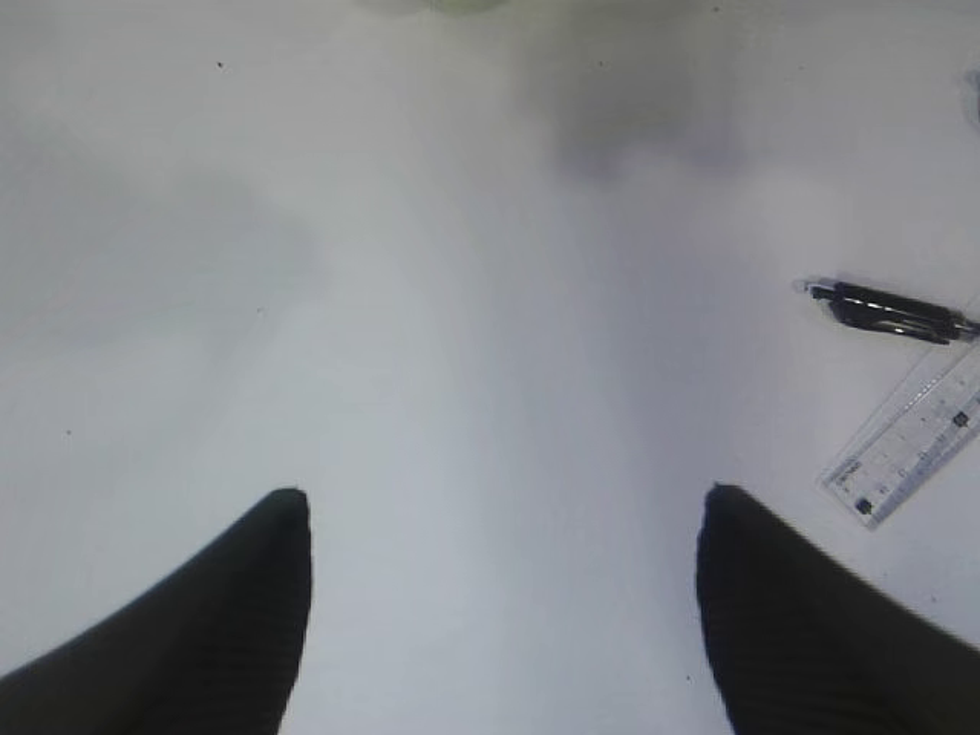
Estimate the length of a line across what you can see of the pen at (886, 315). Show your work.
True size: about 1.5 cm
Edge pixels: (882, 331), (892, 293)
Size in pixels = sqrt((892 - 882)^2 + (331 - 293)^2) = 39 px
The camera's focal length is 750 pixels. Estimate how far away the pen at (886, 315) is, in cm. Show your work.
Distance from the camera = focal length * true size / size in pixels = 750 * 1.5 / 39 = 28.8 cm
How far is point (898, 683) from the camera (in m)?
0.07
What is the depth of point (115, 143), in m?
0.30
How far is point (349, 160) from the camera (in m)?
0.30
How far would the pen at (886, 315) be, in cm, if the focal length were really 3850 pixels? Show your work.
Distance from the camera = focal length * true size / size in pixels = 3850 * 1.5 / 39 = 148.1 cm
